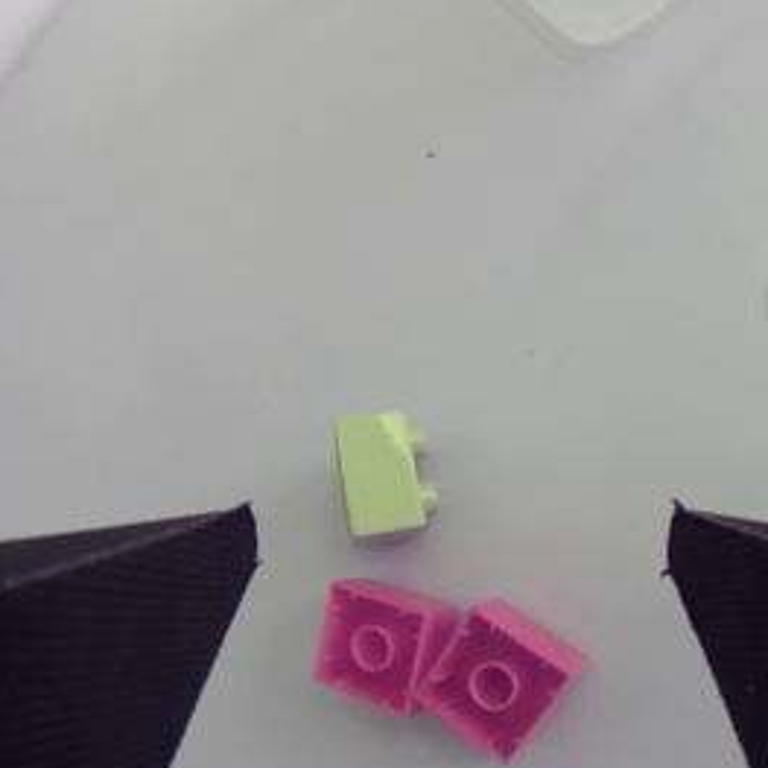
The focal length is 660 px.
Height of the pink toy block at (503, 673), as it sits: 2.3 centimeters
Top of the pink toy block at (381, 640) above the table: 2.2 centimeters
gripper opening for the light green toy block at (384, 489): 1.9 centimeters
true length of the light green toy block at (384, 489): 3.0 centimeters
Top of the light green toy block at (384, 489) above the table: 3.4 centimeters
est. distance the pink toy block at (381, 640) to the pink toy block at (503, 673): 3.7 centimeters
